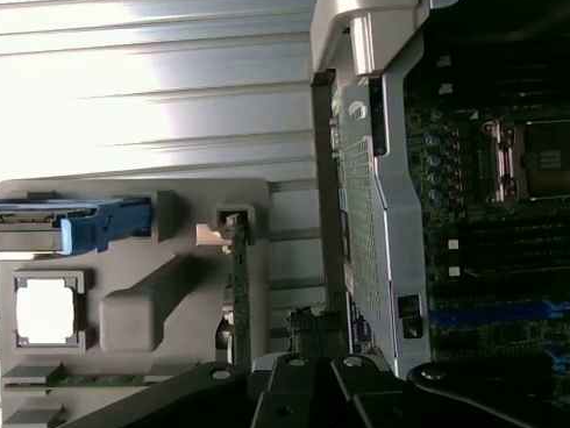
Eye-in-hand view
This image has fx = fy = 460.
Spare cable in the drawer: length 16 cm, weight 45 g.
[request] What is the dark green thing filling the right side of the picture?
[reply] A computer motherboard
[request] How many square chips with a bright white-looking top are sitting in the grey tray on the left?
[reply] There is one.
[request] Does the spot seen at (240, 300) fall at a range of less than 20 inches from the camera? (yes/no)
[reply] yes
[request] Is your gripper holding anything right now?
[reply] No, I can't see anything held in my gripper.
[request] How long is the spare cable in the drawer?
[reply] The spare cable is 16 cm long.
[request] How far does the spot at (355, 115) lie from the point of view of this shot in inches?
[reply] 8.5
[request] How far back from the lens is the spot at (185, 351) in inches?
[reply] 14.7
